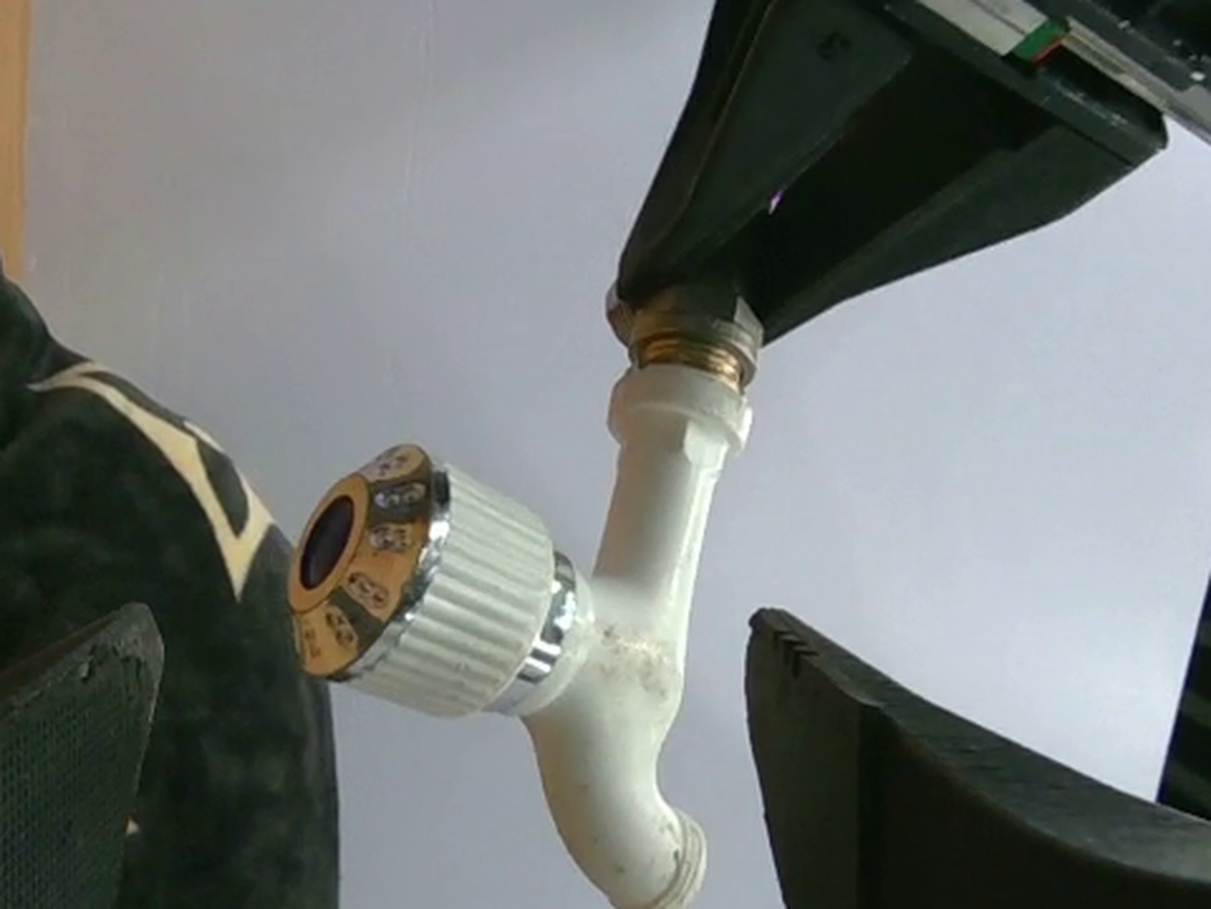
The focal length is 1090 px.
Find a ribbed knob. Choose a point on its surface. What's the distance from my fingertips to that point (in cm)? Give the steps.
Where the fingertips would meet: at (453, 631), depth ≈ 14.9 cm
Ribbed knob: at (430, 589), depth ≈ 14.8 cm
Forward = object depth − fingertip depth = 14.8 − 14.9 = -0.1 cm
Right of the fingertips ≈ -0.3 cm
Down from the fingertips ≈ -0.6 cm
Distance = √(forward² + right² + down²) = √((-0.1)² + (-0.3)² + (-0.6)²) = 0.7 cm
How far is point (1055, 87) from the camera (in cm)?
16.2
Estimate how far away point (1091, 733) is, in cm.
89.8
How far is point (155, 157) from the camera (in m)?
0.677
